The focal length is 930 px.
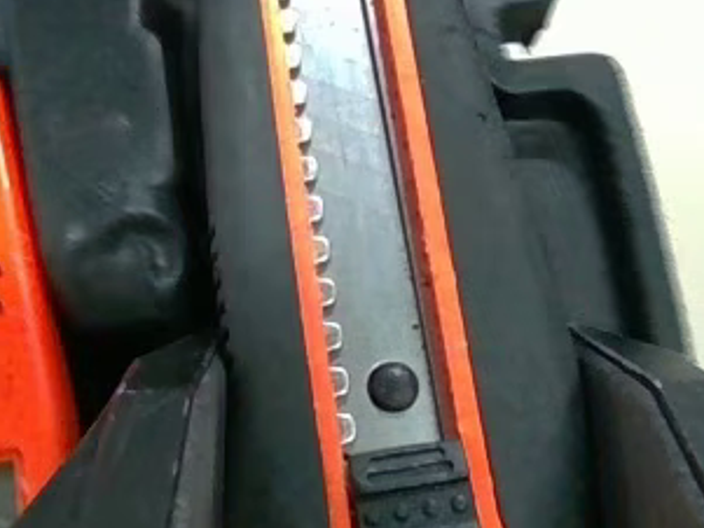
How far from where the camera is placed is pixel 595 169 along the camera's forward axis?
0.108 meters

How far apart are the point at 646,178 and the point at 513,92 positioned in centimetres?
1.8

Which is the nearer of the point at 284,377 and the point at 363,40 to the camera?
the point at 284,377

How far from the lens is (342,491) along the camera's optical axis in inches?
3.39

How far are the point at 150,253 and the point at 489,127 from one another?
0.135 ft

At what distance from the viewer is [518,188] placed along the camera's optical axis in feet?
0.343

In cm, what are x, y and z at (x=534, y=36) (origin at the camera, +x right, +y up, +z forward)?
(2.2, 2.8, 11.5)

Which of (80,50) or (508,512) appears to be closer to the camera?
(508,512)

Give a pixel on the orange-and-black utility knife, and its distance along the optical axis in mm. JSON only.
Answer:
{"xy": [347, 288], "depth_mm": 99}

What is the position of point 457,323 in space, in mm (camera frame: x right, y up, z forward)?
(11, -6, 95)

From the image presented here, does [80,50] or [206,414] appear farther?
[80,50]

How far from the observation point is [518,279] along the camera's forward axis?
0.095m

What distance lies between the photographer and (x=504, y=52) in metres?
0.111

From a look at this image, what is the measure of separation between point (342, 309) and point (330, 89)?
30 mm

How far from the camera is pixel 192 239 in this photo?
107 mm

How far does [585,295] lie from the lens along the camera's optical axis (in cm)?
10.3

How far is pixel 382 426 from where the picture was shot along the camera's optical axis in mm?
95

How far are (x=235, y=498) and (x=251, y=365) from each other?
0.55 inches
